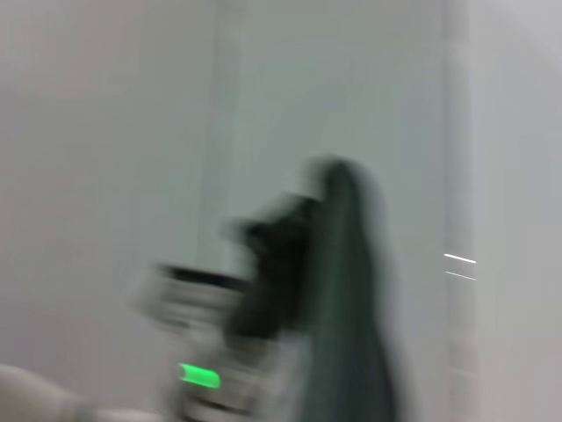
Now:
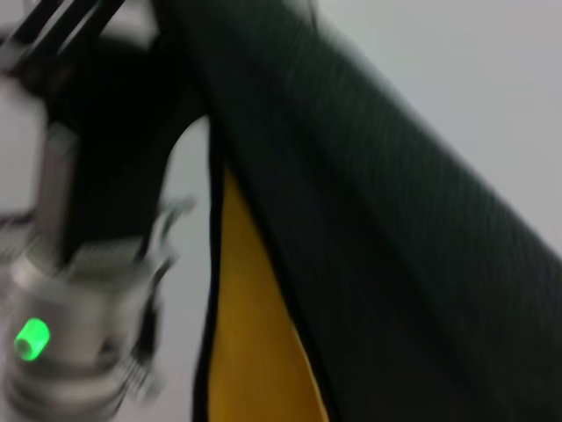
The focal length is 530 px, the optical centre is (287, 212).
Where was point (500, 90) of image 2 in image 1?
out of view
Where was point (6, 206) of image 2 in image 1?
[183, 254]
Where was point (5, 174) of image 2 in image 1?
[190, 230]
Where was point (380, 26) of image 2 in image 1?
[528, 192]
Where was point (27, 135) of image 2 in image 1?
[214, 204]
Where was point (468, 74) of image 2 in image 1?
out of view
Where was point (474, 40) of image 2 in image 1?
out of view
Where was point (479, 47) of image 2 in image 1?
out of view
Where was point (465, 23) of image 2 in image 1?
out of view
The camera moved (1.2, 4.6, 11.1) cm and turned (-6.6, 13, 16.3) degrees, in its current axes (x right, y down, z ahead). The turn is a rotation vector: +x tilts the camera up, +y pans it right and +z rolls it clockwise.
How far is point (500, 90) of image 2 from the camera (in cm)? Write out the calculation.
Match in image 1: out of view, so can't triangulate
Depth ≈ 50.4 cm
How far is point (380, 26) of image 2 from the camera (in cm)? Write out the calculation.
Match in image 1: (528, 192)
Lens distortion: small
Without the rotation = (528, 192) rotated by (6.6, -13, -16.3) degrees = (376, 87)
Shift in y = 87 - 26 = 61 px
Pixels from centre = 87 - 212 = -125 px
Depth = (focal length * move down - pixels from centre * move ahead) / shift = (530 * 4.6 - (-125) * 11.1) / 61 = (2438 - (-1387.5)) / 61 = 3825.5 / 61 = 62.7 cm
